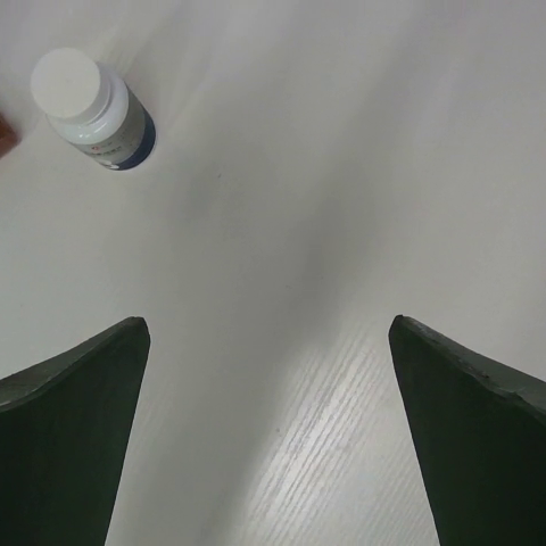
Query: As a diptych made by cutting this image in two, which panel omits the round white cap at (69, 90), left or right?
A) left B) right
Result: B
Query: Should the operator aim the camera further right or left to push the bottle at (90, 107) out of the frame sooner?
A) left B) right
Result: B
